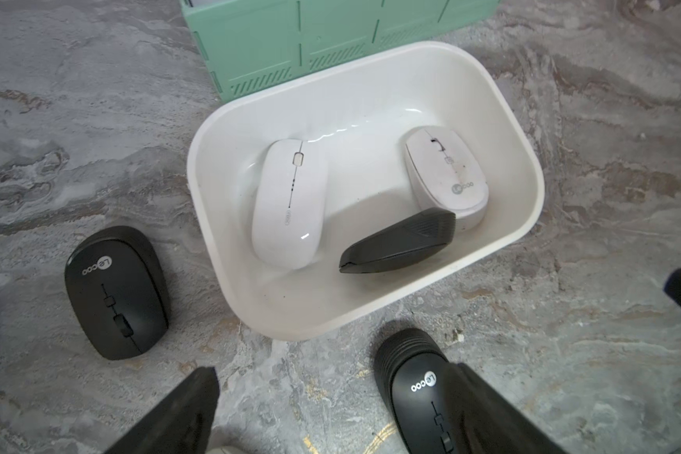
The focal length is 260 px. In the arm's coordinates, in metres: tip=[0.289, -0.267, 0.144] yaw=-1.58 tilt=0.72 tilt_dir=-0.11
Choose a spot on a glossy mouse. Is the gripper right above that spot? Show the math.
Glossy mouse: pixel (288, 205)
Spot straight below the gripper: (317, 328)
Gap right in the picture ≈ -0.025 m
Gap up in the picture ≈ 0.091 m
Picture right, in the arm's axes = (cos(yaw), sin(yaw)) = (cos(-1.58), sin(-1.58)) = (-0.009, -1.000)
Picture up, in the arm's axes = (-sin(yaw), cos(yaw)) = (1.000, -0.009)
Move = gap right × picture right + gap up × picture up = -0.025 × (-0.009, -1.000) + 0.091 × (1.000, -0.009) = (0.091, 0.024) m
Target = tip + move = (0.289, -0.267) + (0.091, 0.024) = (0.380, -0.243) m
Length of the move = √(0.091² + 0.024²) = 0.094 m
Lined up (within 0.02 m)? 0.094 ≥ 0.02, so no
